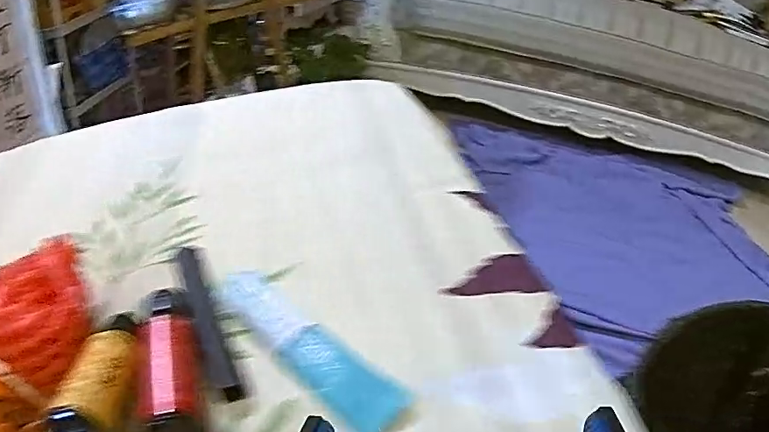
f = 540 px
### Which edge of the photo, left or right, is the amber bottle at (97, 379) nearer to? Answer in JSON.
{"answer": "left"}

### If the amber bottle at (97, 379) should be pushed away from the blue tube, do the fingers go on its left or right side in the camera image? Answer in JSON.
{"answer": "right"}

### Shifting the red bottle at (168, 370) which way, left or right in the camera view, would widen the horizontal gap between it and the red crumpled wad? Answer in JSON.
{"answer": "right"}

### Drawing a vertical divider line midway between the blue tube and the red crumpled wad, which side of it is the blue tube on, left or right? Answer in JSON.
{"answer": "right"}

